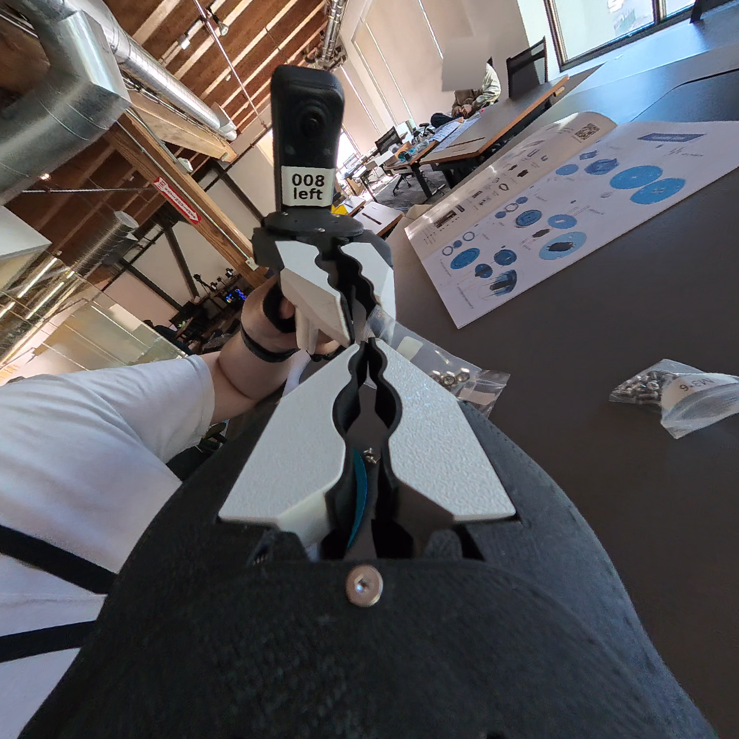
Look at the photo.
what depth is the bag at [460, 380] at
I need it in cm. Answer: It's about 15.4 centimeters away.
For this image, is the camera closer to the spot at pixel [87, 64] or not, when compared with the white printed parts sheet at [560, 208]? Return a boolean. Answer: false
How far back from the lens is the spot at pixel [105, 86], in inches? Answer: The camera is 78.7 inches from the spot at pixel [105, 86].
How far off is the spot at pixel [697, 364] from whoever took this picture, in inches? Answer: I'd say 6.6 inches.
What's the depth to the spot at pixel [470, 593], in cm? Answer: 4.9 centimeters.
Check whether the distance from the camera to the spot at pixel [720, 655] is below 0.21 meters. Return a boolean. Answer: true
